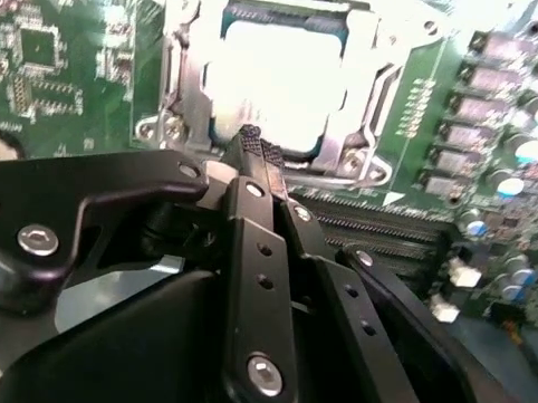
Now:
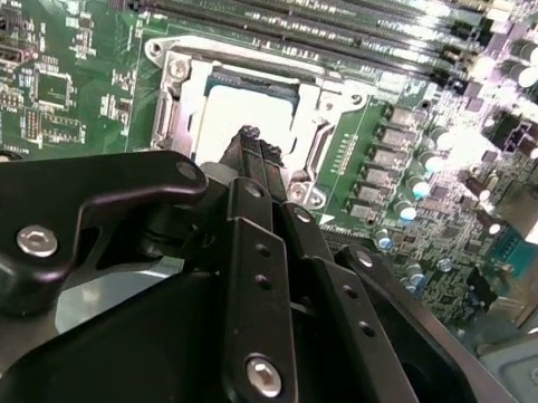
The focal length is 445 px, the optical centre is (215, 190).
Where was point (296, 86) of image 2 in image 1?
[344, 15]
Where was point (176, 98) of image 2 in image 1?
[186, 46]
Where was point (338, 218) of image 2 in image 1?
[409, 196]
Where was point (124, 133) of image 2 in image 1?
[127, 98]
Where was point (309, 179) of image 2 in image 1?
[367, 144]
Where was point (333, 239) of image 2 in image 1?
[401, 225]
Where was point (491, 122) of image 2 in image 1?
out of view
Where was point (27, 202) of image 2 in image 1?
on the gripper
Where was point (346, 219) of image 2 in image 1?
[420, 197]
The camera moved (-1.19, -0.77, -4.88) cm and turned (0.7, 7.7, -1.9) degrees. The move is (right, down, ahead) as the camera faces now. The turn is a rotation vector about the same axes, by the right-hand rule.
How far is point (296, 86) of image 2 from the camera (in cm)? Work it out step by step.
Same point in image 1: (344, 15)
Lens distortion: small
With the camera's turn undone = (344, 15) rotated by (-0.7, -7.7, 1.9) degrees = (286, 30)
Parallax in y = 30 - 86 = -56 px
Pixels from centre = 30 - 190 = -160 px
Depth = (focal length * move down - pixels from centre * move ahead) / parallax = (445 * (-0.77) - (-160) * (-4.88)) / (-56) = (-342.65 - 780.8) / (-56) = -1123.45 / (-56) = 20.1 cm
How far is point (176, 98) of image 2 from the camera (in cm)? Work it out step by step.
Same point in image 1: (186, 46)
Lens distortion: small
With the camera's turn undone = (186, 46) rotated by (-0.7, -7.7, 1.9) degrees = (130, 48)
Parallax in y = 48 - 98 = -50 px
Pixels from centre = 48 - 190 = -142 px
Depth = (focal length * move down - pixels from centre * move ahead) / parallax = (445 * (-0.77) - (-142) * (-4.88)) / (-50) = (-342.65 - 692.96) / (-50) = -1035.61 / (-50) = 20.7 cm
